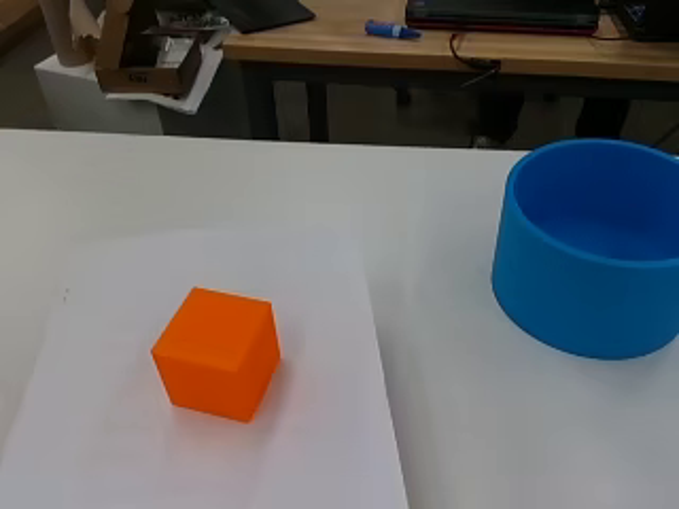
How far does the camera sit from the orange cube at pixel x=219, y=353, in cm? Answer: ~35.1 centimeters
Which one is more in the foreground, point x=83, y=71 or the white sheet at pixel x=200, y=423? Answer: the white sheet at pixel x=200, y=423
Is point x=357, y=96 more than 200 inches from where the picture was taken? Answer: nope
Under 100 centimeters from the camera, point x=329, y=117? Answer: nope
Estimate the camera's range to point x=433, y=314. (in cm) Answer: ~56.2 centimeters
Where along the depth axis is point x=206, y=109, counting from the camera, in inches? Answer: ~67.6 inches
